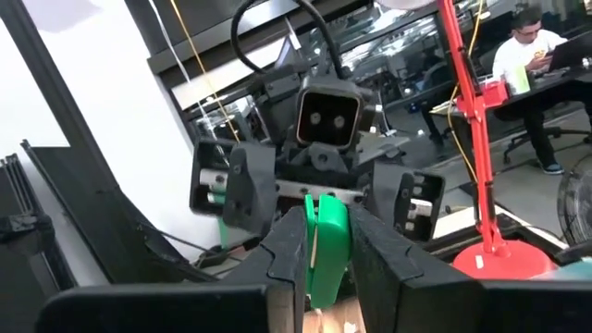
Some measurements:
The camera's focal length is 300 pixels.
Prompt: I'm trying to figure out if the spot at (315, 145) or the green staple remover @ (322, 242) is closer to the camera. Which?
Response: The closer one is the green staple remover @ (322, 242).

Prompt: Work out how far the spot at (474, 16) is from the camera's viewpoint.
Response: Somewhere near 323 cm.

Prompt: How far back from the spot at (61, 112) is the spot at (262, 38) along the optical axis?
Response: Around 319 cm, I think.

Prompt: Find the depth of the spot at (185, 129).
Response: I'd estimate 379 cm.

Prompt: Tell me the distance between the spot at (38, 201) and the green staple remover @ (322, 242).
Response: Around 331 cm.

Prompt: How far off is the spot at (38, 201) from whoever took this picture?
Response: 252 cm from the camera.

